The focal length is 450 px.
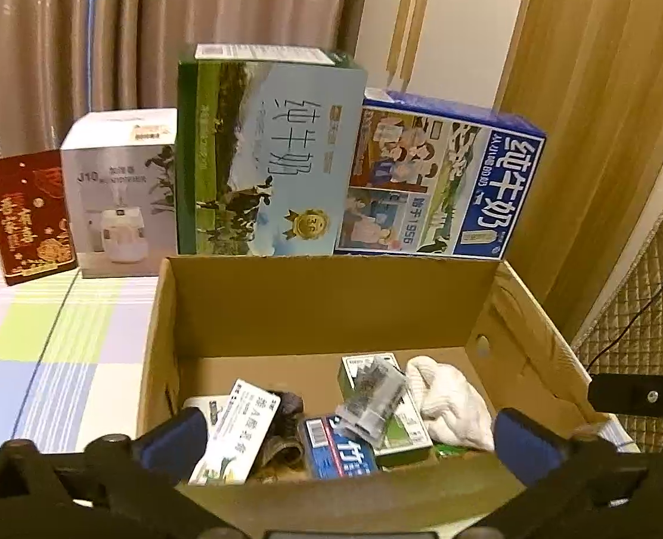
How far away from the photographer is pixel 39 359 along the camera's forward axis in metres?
0.404

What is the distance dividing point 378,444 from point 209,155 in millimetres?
344

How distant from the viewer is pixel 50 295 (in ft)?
1.589

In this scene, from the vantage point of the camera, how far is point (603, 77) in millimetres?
636

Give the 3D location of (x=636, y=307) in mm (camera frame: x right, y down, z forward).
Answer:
(665, 71, 804)

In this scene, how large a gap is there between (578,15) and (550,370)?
0.586 m

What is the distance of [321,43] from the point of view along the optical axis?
4.221 ft

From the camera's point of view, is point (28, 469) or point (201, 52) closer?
point (28, 469)

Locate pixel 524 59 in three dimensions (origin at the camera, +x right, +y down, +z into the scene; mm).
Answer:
(298, -337, 598)

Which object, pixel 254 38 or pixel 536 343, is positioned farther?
pixel 254 38

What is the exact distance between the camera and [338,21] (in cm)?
124.5

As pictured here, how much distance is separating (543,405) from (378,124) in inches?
14.88

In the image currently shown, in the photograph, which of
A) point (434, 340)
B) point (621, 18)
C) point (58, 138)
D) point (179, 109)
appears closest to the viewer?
point (179, 109)

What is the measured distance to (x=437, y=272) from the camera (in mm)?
436

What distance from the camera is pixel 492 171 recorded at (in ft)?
1.941

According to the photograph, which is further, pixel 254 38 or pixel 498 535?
pixel 254 38

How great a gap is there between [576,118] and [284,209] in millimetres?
548

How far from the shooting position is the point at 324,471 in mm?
332

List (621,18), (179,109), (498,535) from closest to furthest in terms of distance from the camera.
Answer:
(498,535), (179,109), (621,18)

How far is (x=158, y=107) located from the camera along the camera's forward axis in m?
1.277

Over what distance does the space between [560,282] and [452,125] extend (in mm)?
582

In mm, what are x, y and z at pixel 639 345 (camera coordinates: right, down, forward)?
(670, 154, 790)

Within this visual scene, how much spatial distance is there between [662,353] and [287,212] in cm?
80.5
